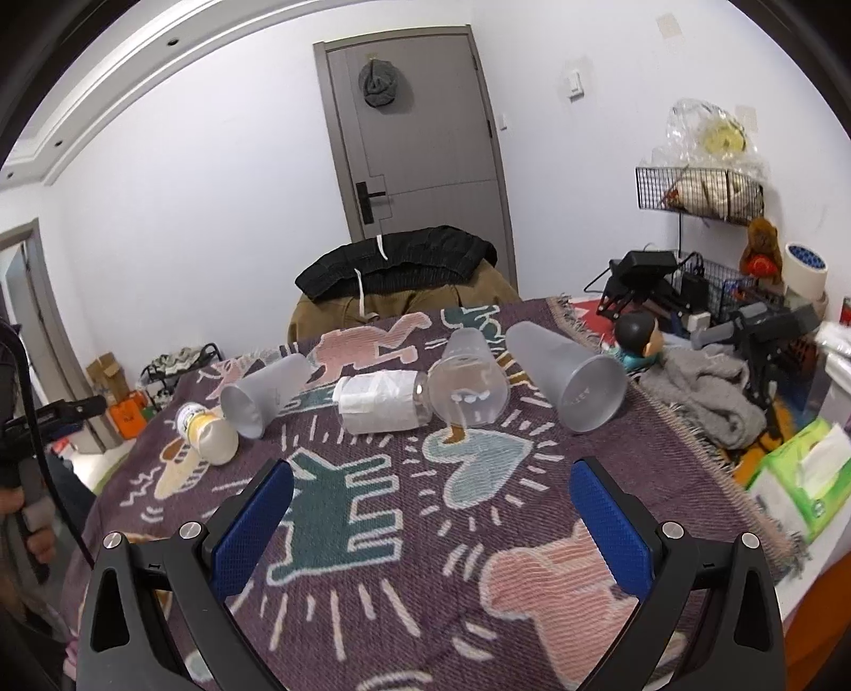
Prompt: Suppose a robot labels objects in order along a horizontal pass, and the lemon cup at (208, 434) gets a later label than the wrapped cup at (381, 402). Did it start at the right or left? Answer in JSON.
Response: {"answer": "right"}

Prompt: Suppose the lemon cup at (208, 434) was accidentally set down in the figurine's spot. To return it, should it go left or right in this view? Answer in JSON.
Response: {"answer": "left"}

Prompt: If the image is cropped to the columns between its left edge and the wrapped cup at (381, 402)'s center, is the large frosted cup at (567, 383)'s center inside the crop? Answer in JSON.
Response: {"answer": "no"}

